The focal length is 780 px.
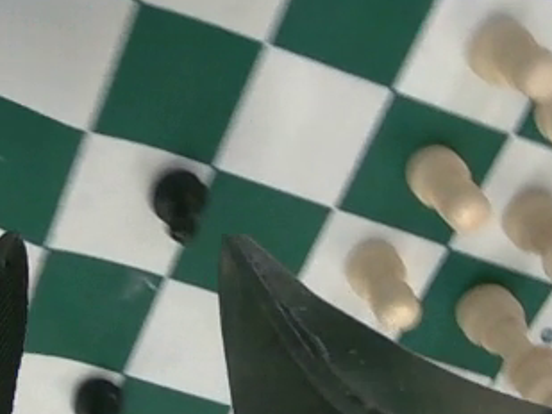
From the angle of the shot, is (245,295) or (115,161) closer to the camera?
(245,295)

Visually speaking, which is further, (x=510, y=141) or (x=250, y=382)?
(x=510, y=141)

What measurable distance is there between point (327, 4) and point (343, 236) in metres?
0.07

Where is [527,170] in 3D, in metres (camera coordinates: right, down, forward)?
(0.069, -0.011, 0.232)

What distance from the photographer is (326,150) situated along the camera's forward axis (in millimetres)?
218

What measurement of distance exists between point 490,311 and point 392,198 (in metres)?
0.04

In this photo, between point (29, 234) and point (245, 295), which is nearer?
point (245, 295)

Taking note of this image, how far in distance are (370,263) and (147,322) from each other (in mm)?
67

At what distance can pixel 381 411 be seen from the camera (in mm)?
71

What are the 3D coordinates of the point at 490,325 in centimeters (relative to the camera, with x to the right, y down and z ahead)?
(6.0, 3.4, 23.9)

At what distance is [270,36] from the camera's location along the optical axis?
202 millimetres

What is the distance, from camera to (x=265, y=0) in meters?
0.20

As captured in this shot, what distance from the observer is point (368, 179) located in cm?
22.5

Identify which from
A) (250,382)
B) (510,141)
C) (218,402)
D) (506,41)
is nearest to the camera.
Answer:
(250,382)

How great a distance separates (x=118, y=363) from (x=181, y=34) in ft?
0.34

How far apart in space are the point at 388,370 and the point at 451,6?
143 millimetres

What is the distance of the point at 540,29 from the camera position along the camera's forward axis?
0.705 ft

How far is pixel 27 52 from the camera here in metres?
0.19

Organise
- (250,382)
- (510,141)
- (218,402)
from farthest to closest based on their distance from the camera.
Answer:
(218,402), (510,141), (250,382)

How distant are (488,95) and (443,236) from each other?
43mm

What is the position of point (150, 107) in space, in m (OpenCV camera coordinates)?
(-0.034, -0.026, 0.204)

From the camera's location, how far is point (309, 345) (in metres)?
0.09

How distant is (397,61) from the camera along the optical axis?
21.1cm
